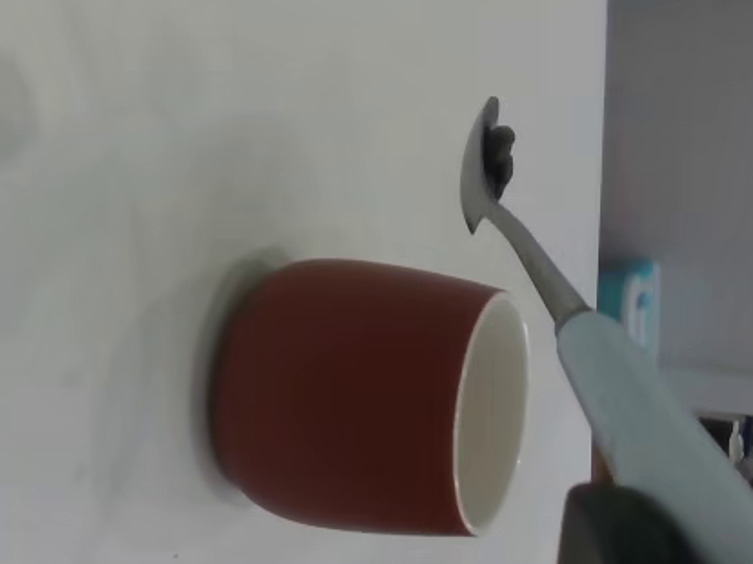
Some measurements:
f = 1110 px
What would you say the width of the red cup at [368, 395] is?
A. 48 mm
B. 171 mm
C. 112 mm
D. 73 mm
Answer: C
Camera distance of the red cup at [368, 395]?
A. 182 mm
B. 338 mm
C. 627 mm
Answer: B
